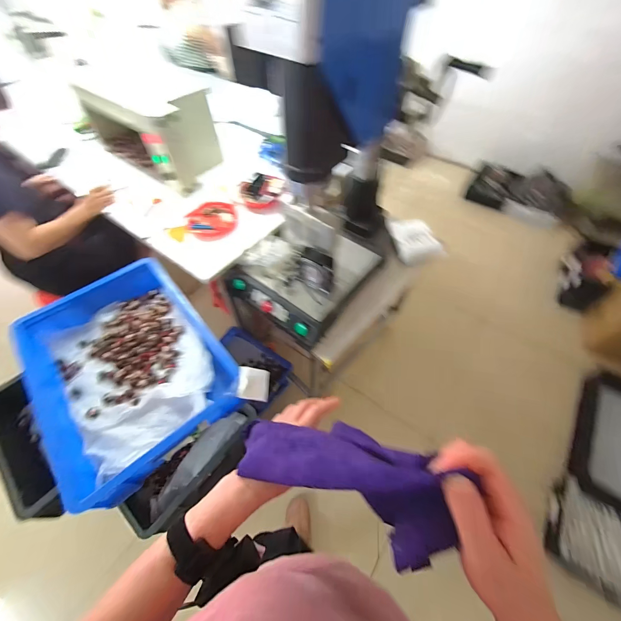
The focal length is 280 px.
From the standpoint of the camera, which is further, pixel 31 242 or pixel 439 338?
pixel 439 338

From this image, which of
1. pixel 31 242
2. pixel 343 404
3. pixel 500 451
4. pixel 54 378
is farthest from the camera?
pixel 343 404

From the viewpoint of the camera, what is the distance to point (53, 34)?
1.692 m

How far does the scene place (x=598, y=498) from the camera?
1.190 metres

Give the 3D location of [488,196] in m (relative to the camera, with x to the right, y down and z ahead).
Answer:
(1.411, -0.903, 2.256)

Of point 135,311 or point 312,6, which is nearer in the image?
point 312,6

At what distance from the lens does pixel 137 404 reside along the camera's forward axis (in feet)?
2.507

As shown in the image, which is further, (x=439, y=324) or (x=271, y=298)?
(x=439, y=324)

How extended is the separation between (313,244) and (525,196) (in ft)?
7.013

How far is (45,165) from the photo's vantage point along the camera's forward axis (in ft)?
3.621

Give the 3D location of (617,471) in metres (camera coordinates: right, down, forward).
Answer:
(1.280, 0.673, 1.207)

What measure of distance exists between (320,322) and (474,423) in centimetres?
85.1

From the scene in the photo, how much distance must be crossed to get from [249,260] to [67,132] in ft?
4.280

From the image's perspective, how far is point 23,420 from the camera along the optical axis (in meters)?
0.809

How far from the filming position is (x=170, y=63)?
1.623 meters

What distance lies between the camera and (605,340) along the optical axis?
1.590m

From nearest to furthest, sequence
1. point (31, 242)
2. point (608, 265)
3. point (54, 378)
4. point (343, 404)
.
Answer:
1. point (54, 378)
2. point (31, 242)
3. point (343, 404)
4. point (608, 265)

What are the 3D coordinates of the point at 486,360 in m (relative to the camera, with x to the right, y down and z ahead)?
(0.784, 0.222, 1.278)

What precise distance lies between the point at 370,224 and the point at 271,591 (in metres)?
1.021

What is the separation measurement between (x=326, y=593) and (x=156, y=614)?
0.167m

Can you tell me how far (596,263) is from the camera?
1.685 meters

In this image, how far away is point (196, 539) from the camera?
29.2cm

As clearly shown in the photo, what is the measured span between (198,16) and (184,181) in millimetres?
1634
